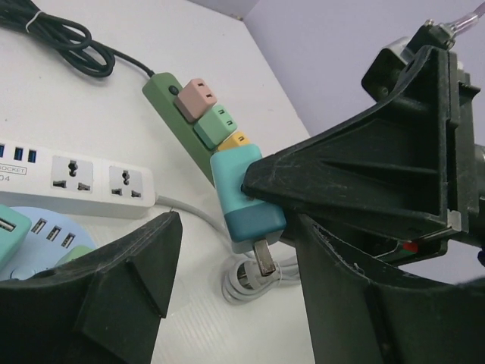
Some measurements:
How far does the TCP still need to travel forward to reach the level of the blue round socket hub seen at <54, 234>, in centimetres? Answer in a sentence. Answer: The blue round socket hub seen at <54, 234> lies ahead of the gripper tips, along the gripper axis, by 3.3 cm.
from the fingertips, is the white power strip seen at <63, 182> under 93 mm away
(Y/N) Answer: N
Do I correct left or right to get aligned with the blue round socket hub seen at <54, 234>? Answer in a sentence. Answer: Relative to the gripper, the blue round socket hub seen at <54, 234> is on the left.
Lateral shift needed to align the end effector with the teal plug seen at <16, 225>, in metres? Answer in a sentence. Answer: For the fingers to line up with the teal plug seen at <16, 225>, the hand should shift 0.137 m to the left.
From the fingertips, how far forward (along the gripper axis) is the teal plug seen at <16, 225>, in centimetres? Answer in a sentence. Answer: Counting only the direction the gripper points, the teal plug seen at <16, 225> is ahead of the jaw tips by 1.1 cm.
